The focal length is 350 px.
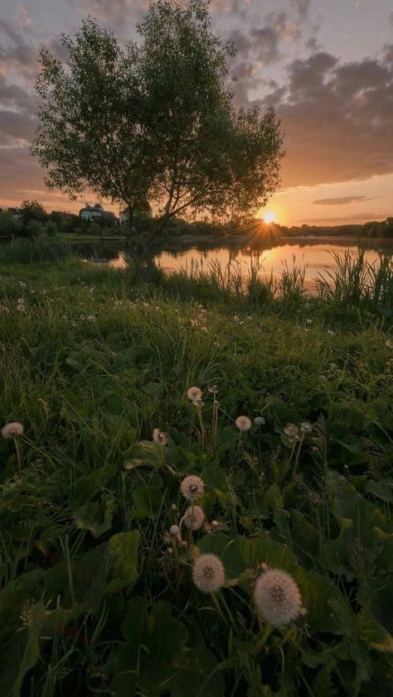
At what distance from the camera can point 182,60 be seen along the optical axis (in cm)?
1373

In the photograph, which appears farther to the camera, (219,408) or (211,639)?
(219,408)

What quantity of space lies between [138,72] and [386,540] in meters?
17.7

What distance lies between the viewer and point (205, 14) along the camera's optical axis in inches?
553

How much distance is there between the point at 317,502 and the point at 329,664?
0.73 meters

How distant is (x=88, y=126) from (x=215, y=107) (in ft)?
17.5

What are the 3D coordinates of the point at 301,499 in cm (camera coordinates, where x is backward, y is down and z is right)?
(-181, 77, 54)

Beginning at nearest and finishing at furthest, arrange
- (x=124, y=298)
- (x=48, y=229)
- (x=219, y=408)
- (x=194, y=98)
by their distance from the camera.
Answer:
(x=219, y=408), (x=124, y=298), (x=194, y=98), (x=48, y=229)

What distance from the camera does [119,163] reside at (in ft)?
50.4

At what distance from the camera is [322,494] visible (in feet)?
5.52

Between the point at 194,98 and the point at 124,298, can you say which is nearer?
the point at 124,298

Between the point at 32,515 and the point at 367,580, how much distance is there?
4.32ft

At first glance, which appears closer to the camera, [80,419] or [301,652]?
[301,652]

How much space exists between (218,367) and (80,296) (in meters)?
3.50

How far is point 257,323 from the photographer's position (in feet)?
16.4

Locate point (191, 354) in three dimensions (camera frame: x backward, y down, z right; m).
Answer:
(-3.29, 0.06, -0.05)

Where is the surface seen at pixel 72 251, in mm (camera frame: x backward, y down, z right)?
(-21016, -5784, -7359)

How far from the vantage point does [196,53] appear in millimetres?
14039

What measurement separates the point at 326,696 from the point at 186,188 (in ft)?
56.9

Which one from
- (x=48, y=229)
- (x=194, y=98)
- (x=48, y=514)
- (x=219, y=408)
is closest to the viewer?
(x=48, y=514)

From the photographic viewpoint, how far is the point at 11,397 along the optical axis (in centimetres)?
233

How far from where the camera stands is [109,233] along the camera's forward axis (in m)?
68.6

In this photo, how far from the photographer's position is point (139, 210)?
679 inches
